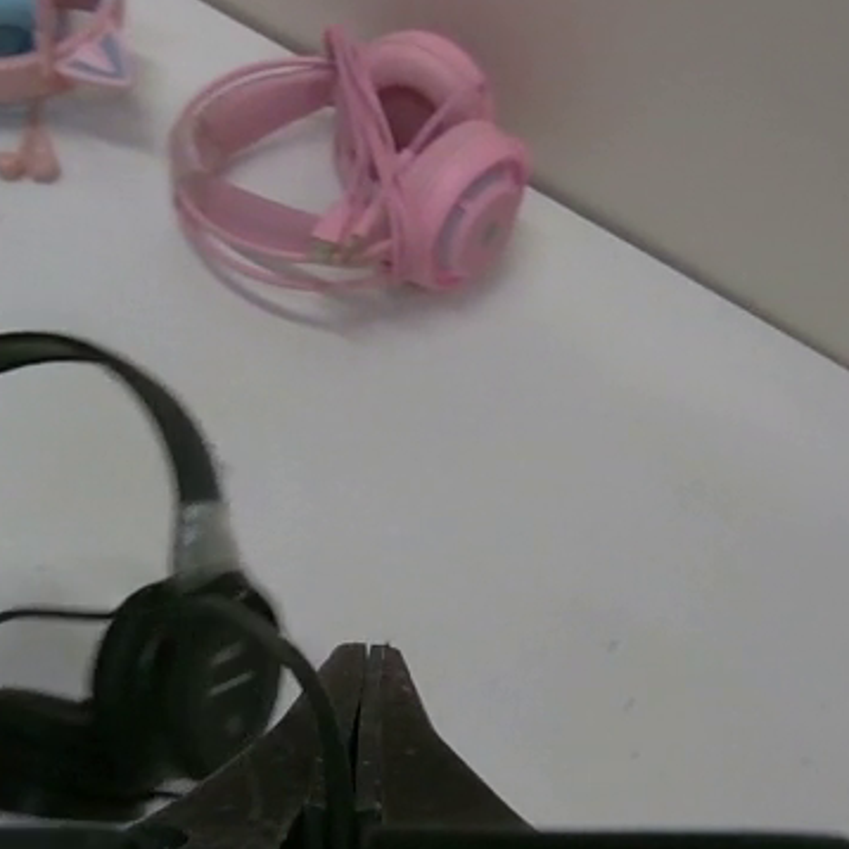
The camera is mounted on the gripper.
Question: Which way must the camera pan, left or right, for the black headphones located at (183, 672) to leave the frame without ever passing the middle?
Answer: right

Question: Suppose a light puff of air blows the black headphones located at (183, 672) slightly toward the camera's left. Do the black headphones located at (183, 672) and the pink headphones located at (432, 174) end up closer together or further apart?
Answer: further apart

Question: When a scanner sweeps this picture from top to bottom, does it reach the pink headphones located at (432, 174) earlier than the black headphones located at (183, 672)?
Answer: yes

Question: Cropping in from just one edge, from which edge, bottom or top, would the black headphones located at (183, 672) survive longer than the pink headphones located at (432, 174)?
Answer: top

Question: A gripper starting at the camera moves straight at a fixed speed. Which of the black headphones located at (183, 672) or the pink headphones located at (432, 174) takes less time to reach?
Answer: the black headphones

